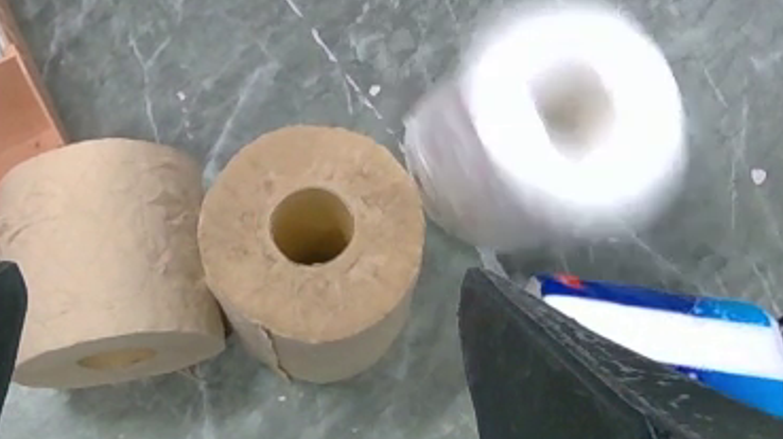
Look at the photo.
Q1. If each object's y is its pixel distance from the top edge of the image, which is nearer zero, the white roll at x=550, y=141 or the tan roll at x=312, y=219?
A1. the white roll

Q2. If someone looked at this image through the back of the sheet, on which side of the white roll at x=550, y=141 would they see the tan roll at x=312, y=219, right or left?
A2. right

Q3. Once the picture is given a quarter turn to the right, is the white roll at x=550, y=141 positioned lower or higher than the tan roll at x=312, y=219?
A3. lower

